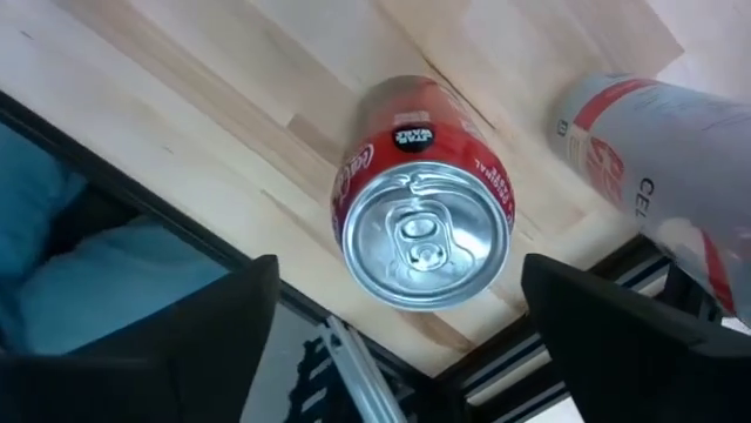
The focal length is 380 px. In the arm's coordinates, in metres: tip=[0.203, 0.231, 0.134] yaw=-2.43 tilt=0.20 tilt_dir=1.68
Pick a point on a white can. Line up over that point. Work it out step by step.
White can: pixel (650, 136)
Where the gripper would land: (411, 246)
Gap right in the picture ≈ 0.085 m
Gap up in the picture ≈ 0.025 m
Picture right, in the arm's axes = (cos(yaw), sin(yaw)) = (cos(-2.43), sin(-2.43)) = (-0.757, -0.653)
Picture up, in the arm's axes = (-sin(yaw), cos(yaw)) = (0.653, -0.757)
Move = gap right · picture right + gap up · picture up = 0.085 · (-0.757, -0.653) + 0.025 · (0.653, -0.757) = (-0.048, -0.074) m
New position = tip + move = (0.203, 0.231) + (-0.048, -0.074) = (0.155, 0.157) m
Length of the move = √((-0.048)² + (-0.074)²) = 0.088 m
Lined up before moving (within 0.02 m)? 0.088 ≥ 0.02, so no
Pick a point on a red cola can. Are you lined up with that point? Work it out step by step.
Red cola can: pixel (424, 194)
Where the gripper would land: (411, 246)
Gap right in the picture ≈ 0.003 m
Gap up in the picture ≈ 0.017 m
Picture right, in the arm's axes = (cos(yaw), sin(yaw)) = (cos(-2.43), sin(-2.43)) = (-0.757, -0.653)
Picture up, in the arm's axes = (-sin(yaw), cos(yaw)) = (0.653, -0.757)
Move = gap right · picture right + gap up · picture up = 0.003 · (-0.757, -0.653) + 0.017 · (0.653, -0.757) = (0.009, -0.015) m
New position = tip + move = (0.203, 0.231) + (0.009, -0.015) = (0.212, 0.216) m
Length of the move = √(0.009² + (-0.015)²) = 0.017 m
Lined up (within 0.02 m)? 0.017 < 0.02, so yes
